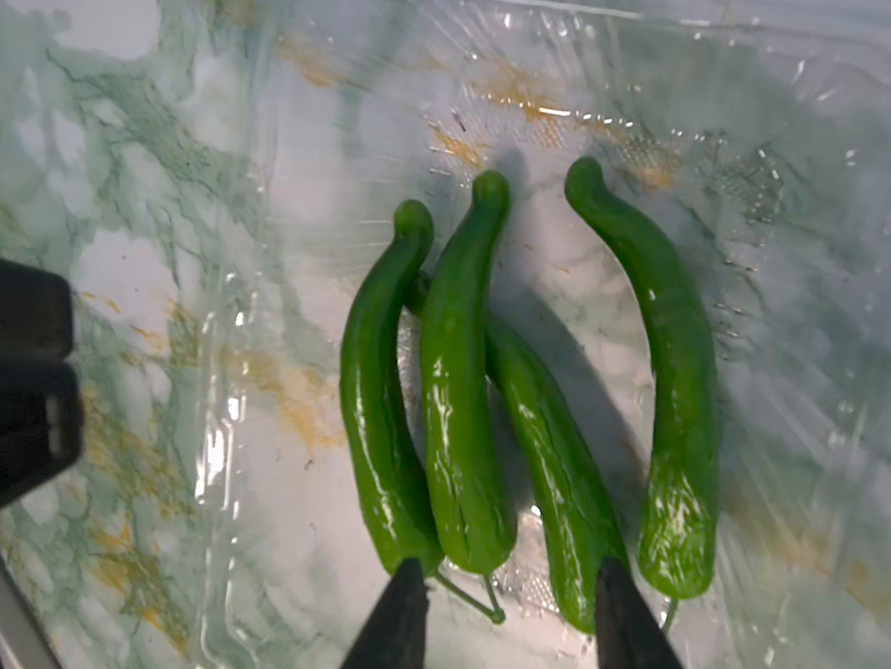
Prompt: I need the approach-axis distance from the fingertips to the green pepper at pixel (683,481). (in m) Use a full sentence.
Response: For the fingertips to be even with the green pepper at pixel (683,481), the arm must advance 0.04 m.

Prompt: is the gripper right of the green pepper at pixel (683,481)
True or false?
Response: false

